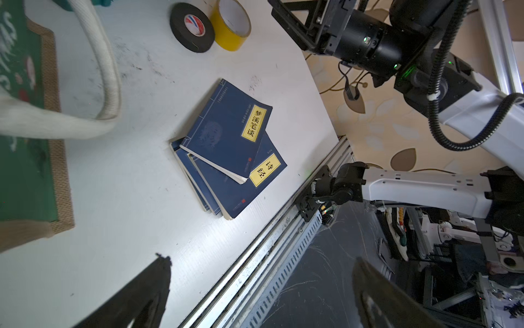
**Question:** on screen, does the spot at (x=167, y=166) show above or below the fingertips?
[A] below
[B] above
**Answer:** B

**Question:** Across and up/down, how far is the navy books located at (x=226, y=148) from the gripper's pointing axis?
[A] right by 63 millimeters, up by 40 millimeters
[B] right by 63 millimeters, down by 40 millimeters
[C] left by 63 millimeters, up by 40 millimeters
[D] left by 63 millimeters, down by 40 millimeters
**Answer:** D

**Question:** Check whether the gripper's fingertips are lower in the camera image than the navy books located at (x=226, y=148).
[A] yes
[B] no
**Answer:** A

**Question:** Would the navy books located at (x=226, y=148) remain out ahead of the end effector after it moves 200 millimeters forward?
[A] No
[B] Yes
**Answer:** B

